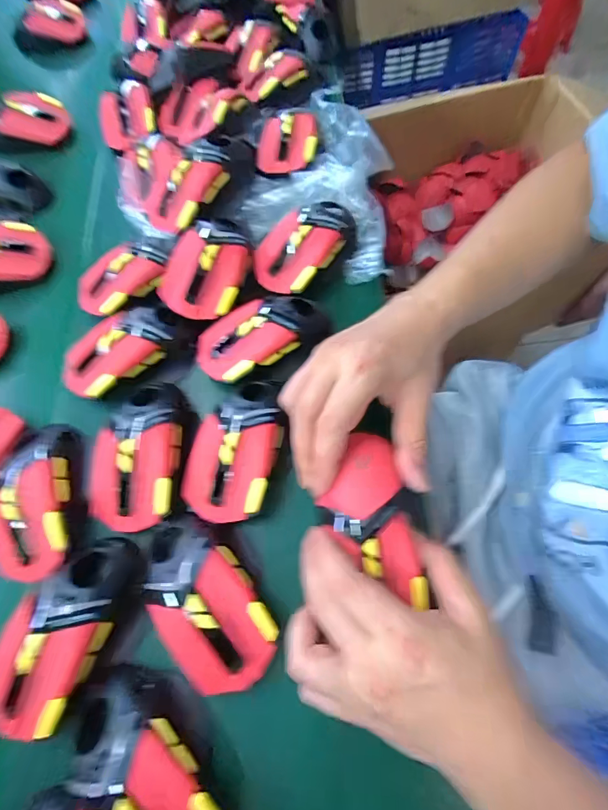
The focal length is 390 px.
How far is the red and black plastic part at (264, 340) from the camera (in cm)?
33.6
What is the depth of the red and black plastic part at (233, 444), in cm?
29.9
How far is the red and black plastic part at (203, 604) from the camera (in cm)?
26.0
